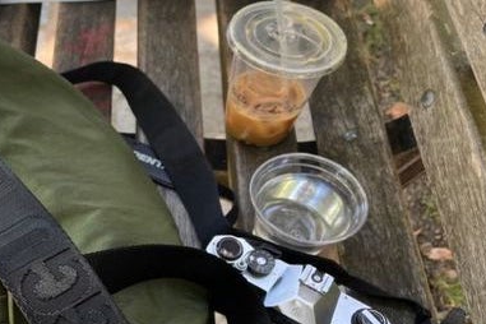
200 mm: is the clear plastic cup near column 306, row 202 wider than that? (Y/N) N.
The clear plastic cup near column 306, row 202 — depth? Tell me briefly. The camera is separated from the clear plastic cup near column 306, row 202 by 831 mm.
